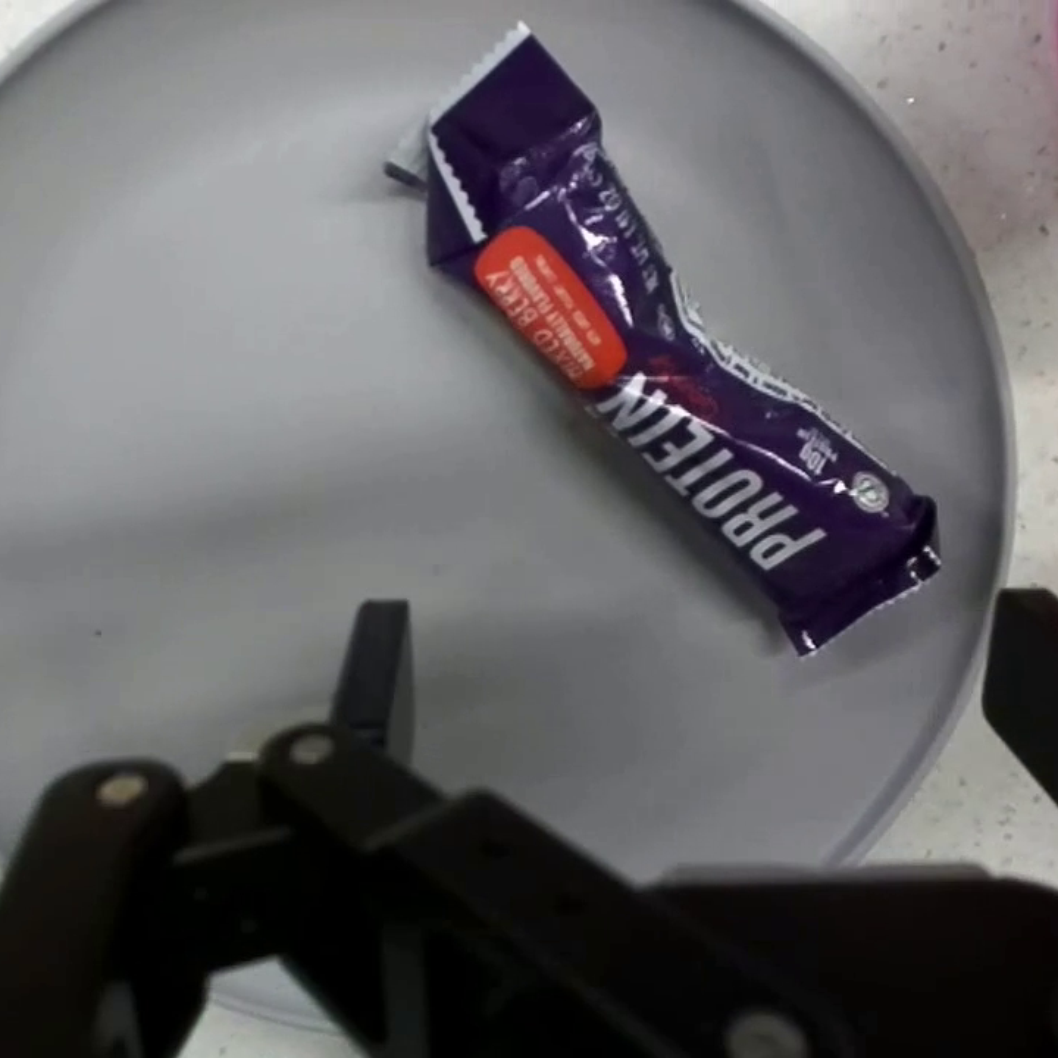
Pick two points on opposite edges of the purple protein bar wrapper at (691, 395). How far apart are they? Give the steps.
True size ~ 14.3 cm
Edge pixels: (442, 102), (874, 609)
Size in the image = sqrt((874 - 442)**2 + (609 - 102)**2) = 666 px
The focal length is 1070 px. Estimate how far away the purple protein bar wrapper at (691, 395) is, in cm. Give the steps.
Distance = focal length * true size / size in the image = 1070 * 14.3 / 666 = 23.0 cm
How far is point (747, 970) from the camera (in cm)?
7.5
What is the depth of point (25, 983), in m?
0.081
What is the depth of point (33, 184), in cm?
22.6
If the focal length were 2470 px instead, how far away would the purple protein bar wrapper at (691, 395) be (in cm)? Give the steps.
Distance = focal length * true size / size in the image = 2470 * 14.3 / 666 = 53.0 cm
